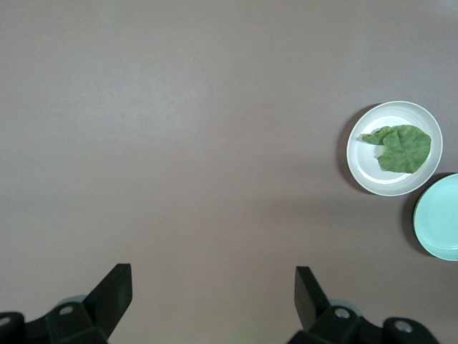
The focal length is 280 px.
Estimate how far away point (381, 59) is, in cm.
56.8
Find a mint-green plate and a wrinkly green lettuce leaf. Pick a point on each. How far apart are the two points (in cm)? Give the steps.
Mint-green plate: pixel (436, 209), depth ≈ 60.8 cm
Wrinkly green lettuce leaf: pixel (406, 142), depth ≈ 57.8 cm
Difference across the image ≈ 16.8 cm
Depth difference = 60.8 − 57.8 = 3.0 cm
Total distance = √(difference across the image² + depth difference²) = √(16.8² + 3.0²) = 17.1 cm
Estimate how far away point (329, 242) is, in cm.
63.2
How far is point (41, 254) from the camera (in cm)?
64.9
